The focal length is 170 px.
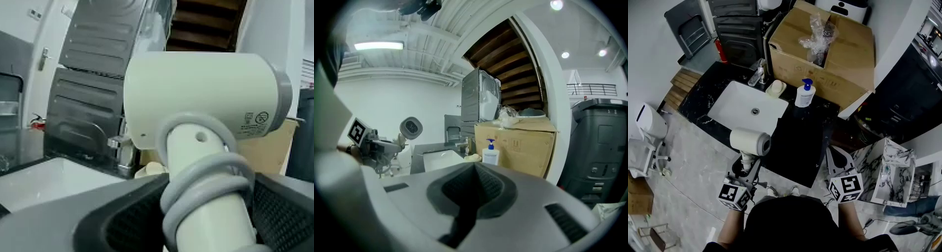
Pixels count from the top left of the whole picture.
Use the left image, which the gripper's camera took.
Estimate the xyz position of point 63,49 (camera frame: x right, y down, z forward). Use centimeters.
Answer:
(-61.3, -43.8, 98.5)

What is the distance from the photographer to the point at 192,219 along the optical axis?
0.273ft

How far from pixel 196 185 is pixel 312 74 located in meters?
5.531

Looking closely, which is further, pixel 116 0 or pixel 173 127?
pixel 116 0

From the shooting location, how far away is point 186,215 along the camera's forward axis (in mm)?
86

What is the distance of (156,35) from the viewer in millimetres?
999

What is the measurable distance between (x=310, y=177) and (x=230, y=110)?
3.606ft

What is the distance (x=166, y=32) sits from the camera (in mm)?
1222

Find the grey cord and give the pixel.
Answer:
(208, 189)

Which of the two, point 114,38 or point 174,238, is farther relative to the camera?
point 114,38

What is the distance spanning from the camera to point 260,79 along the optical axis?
0.327 feet

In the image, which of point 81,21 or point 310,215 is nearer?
point 310,215

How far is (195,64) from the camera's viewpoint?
0.357 feet

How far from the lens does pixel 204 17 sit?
175.9 centimetres

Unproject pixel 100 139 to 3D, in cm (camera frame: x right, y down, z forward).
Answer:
(-30.9, 8.0, 97.0)

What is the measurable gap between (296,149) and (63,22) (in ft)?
11.268

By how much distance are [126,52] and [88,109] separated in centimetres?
37.7

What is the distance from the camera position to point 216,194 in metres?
0.083
